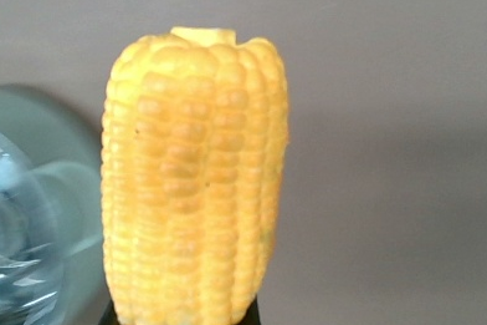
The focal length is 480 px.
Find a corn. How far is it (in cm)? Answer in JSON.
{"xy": [196, 106], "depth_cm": 10.5}
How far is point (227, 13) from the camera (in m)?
0.426
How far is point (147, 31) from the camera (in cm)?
44.0
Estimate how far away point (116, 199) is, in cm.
11.7
